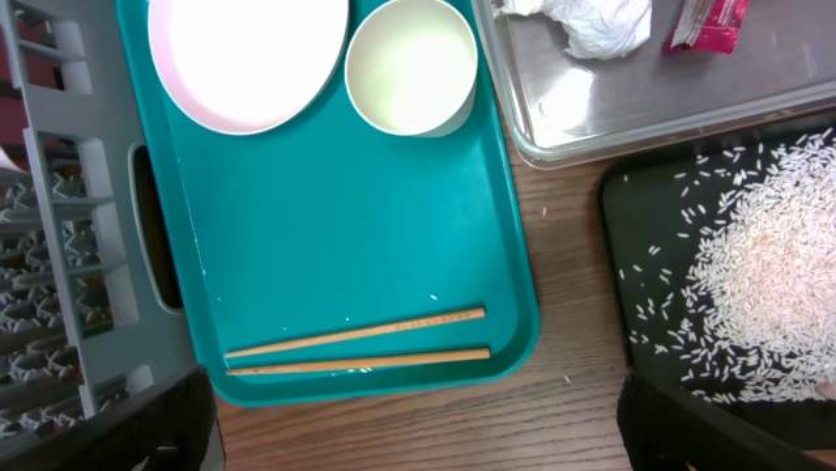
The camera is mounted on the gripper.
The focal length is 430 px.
To make the white cup bump the tissue by a sideways shove, should the shove go leftward or rightward, as the camera sees it?
Answer: Rightward
Say someone nudges the pink plate at column 244, row 52 straight away from the middle of the picture. Would it slide right or left?
Answer: Left
Which thirds line could the tissue reach without crossing the centre of the frame: left or right?
Answer: Right
If the robot turned its wrist camera as little as possible so that the pink plate at column 244, row 52 ended up dead centre, would it turn right or left?
Answer: Left
Reading the photo right to left like a line of Arabic text, do you come to the red wrapper before or after the photo's centre?
Answer: Before
Put a dot at the midpoint of the white cup and the red wrapper: is the white cup to the dot's left or right?
Answer: Left
